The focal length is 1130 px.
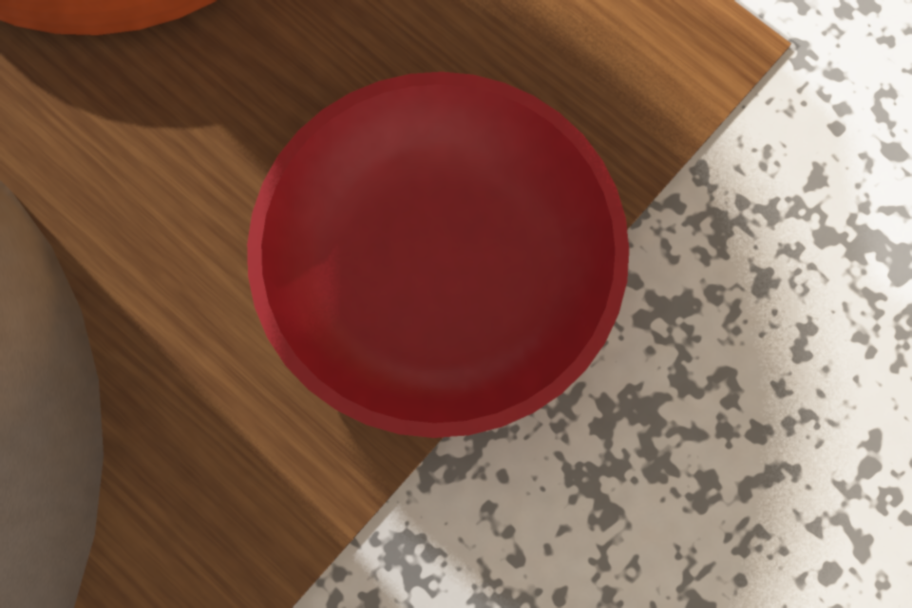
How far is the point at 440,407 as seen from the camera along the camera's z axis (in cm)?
23.7

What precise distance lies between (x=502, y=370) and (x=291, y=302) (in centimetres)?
4.8

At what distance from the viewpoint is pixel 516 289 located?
25.2cm

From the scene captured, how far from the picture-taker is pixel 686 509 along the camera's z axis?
24.5cm

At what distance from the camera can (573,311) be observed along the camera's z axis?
9.60 inches

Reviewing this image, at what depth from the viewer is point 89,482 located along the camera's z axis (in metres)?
0.238

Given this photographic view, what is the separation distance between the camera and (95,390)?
24.7 centimetres

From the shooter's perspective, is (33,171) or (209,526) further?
(33,171)

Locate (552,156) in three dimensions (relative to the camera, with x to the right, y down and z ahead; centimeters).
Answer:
(2.1, -3.3, 25.0)

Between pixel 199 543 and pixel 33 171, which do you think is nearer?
pixel 199 543

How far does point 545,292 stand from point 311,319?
0.052 m

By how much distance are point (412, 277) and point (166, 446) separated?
65mm

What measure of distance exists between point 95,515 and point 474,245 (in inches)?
3.97

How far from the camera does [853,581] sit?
0.793 feet

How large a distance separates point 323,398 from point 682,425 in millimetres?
80

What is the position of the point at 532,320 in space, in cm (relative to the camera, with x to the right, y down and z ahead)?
(1.7, 0.4, 24.9)

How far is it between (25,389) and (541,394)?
9.8cm

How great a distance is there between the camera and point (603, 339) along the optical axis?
234 mm

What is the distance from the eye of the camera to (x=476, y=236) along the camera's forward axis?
0.255m

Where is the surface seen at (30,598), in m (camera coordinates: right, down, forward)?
(-0.080, 0.055, 0.212)
